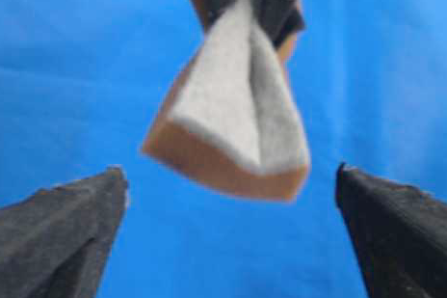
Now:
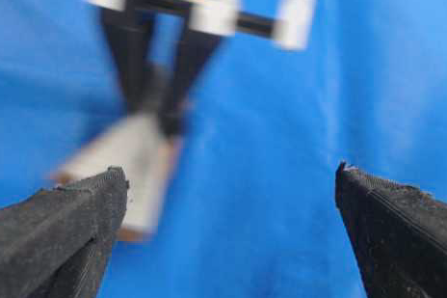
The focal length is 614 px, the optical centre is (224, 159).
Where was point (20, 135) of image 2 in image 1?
[17, 142]
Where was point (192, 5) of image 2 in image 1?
moved
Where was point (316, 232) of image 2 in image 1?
[320, 249]
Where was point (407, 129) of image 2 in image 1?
[417, 141]
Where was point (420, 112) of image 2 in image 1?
[431, 122]
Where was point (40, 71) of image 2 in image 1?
[39, 75]
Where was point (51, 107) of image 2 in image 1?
[49, 113]
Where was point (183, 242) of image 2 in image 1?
[183, 258]
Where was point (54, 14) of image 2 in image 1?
[53, 14]
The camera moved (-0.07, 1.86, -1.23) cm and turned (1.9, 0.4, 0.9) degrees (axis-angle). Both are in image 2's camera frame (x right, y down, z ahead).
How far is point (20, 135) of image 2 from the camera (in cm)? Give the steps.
Match in image 1: (17, 142)
Lens distortion: small
With the camera's turn undone = (17, 142) rotated by (-1.9, -0.4, -0.9) degrees = (12, 166)
Disparity in y = 166 - 135 = 31 px
Pixels from centre = 166 - 159 = 7 px
Depth = (focal length × move down - pixels from centre × move ahead) / disparity = (614 × 1.86 - 7 × (-1.23)) / 31 = (1142.04 - (-8.61)) / 31 = 1150.65 / 31 = 37.1 cm
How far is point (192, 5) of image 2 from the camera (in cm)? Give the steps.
Match in image 1: it moved, so can't triangulate
Depth by eye ≈ 27.7 cm
